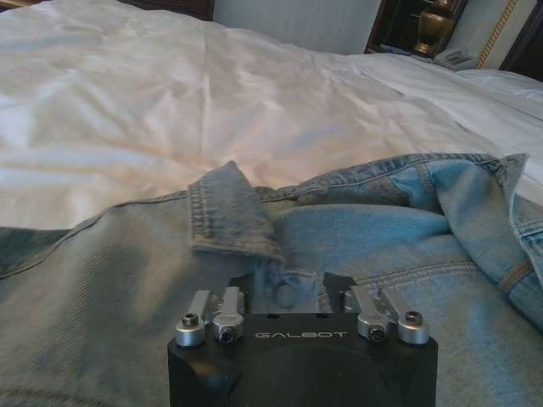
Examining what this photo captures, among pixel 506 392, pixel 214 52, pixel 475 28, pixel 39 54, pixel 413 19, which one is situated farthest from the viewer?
pixel 413 19

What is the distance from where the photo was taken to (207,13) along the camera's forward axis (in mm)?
2533

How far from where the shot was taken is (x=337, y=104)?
709 millimetres

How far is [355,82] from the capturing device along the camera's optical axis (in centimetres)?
101.0

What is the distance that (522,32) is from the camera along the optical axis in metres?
1.738

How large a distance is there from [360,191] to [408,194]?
0.061 metres

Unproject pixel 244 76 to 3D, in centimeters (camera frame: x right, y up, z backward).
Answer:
(-6.3, 29.2, -74.5)

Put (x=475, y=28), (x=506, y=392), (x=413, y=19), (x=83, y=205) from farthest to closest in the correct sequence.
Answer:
(x=413, y=19)
(x=475, y=28)
(x=83, y=205)
(x=506, y=392)

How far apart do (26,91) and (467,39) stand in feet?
8.245

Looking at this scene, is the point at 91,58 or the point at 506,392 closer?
the point at 506,392

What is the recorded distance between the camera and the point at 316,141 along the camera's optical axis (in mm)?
530

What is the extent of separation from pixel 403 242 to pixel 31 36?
0.747 metres

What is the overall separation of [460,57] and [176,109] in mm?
2036

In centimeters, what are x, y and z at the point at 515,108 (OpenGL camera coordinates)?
(60.8, 24.8, -83.4)

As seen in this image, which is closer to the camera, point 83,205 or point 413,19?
point 83,205

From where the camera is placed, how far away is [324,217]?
0.287 m

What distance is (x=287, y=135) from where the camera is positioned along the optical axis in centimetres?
51.6

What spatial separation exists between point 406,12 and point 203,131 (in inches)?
133.09

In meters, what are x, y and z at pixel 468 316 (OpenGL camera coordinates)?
(0.168, -0.094, -0.285)

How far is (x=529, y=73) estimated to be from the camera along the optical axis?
5.622ft

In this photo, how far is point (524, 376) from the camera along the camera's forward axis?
24.8cm

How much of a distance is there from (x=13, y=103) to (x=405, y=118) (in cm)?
68.1
